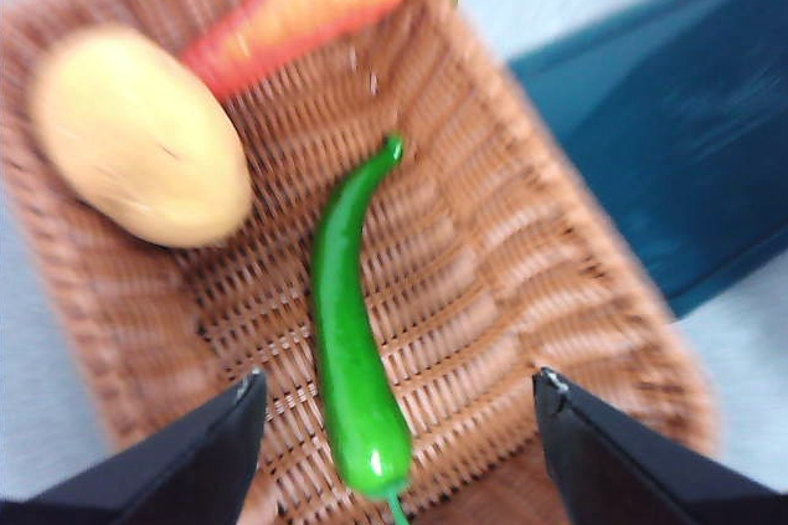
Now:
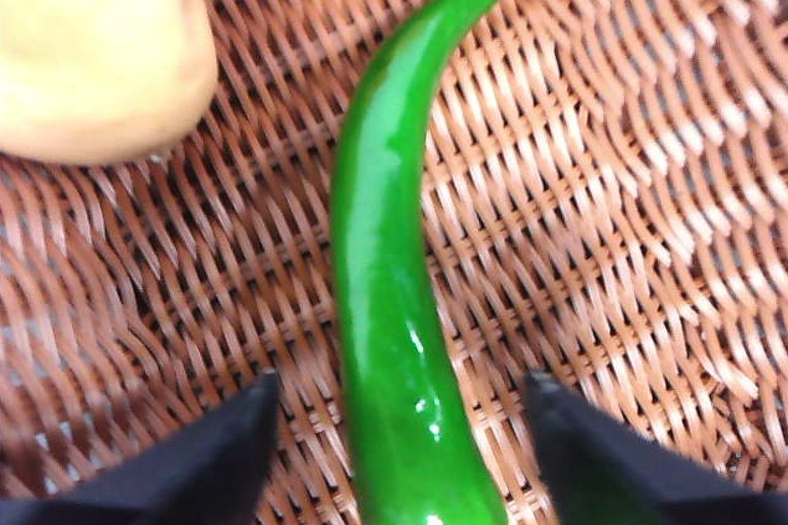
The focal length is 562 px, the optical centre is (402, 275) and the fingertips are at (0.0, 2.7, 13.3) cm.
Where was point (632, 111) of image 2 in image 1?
[477, 215]
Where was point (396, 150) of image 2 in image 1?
[346, 236]
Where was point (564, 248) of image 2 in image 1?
[444, 292]
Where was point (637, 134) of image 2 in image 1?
[481, 228]
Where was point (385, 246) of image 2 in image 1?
[342, 283]
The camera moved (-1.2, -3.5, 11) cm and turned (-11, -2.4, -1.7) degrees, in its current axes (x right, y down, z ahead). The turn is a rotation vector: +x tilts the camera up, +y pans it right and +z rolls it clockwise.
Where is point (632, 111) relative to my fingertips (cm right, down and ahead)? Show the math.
Match in image 1: (477, 215)
Lens distortion: small
Without the rotation = (477, 215) rotated by (11, 2.4, 1.7) degrees = (508, 104)
Shift in x = 508 - 632 = -124 px
Pixels from centre = 508 - 402 = 106 px
Depth = (focal length * move right - pixels from centre * move ahead) / shift = (562 * (-1.2) - 106 * 11) / (-124) = (-674.4 - 1166) / (-124) = -1840.4 / (-124) = 14.8 cm
Right of the camera = (x - centre x) * depth / focal length = (632 - 402) * 14.8 / 562 = 6.1 cm
Down from the camera = (y - centre y) * depth / focal length = (111 - 275) * 14.8 / 562 = -4.3 cm
Offset = (right, down, depth) - fingertips = (6.1, -4.3, 14.8) - (0.0, 2.7, 13.3) = (6.1, -7.0, 1.5) cm
Between the fingers? no
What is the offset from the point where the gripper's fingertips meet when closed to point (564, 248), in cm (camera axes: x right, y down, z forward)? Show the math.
Match in image 1: (444, 292)
Lens distortion: small
Without the rotation = (444, 292) rotated by (11, 2.4, 1.7) degrees = (470, 185)
Shift in x = 470 - 564 = -94 px
Pixels from centre = 470 - 402 = 68 px
Depth = (focal length * move right - pixels from centre * move ahead) / shift = (562 * (-1.2) - 68 * 11) / (-94) = (-674.4 - 748) / (-94) = -1422.4 / (-94) = 15.1 cm
Right of the camera = (x - centre x) * depth / focal length = (564 - 402) * 15.1 / 562 = 4.4 cm
Down from the camera = (y - centre y) * depth / focal length = (248 - 275) * 15.1 / 562 = -0.7 cm
Offset = (right, down, depth) - fingertips = (4.4, -0.7, 15.1) - (0.0, 2.7, 13.3) = (4.4, -3.4, 1.8) cm
Between the fingers? no
